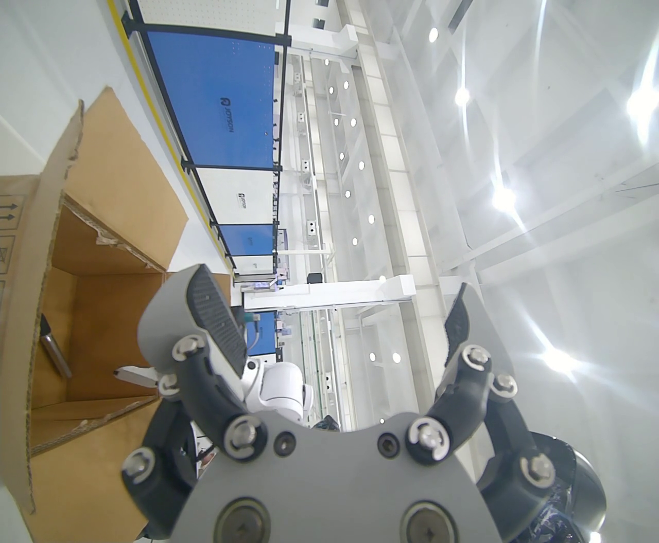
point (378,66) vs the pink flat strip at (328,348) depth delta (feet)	Not in the image.
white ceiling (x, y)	(514,103)
